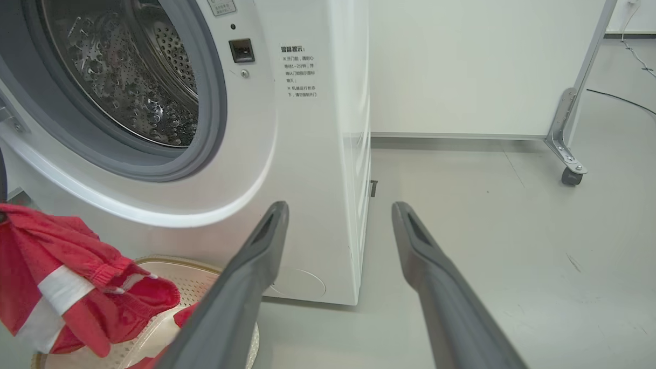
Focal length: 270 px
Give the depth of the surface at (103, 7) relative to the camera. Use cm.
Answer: Around 48.0 cm
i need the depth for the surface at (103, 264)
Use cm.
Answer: Around 26.1 cm
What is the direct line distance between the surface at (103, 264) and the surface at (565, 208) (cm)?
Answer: Around 91.3 cm
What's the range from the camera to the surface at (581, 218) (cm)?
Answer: Around 61.8 cm
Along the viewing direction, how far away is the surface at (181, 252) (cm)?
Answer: Around 45.0 cm
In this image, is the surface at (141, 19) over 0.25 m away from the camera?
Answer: Yes
